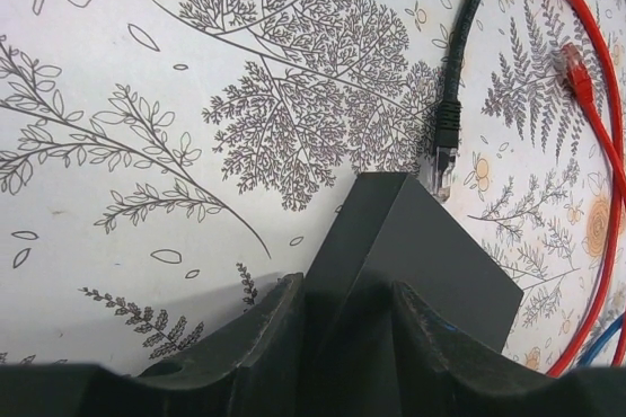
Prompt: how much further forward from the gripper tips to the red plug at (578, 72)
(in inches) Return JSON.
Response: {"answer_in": 6.5}

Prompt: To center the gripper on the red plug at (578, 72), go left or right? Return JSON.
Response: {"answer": "right"}

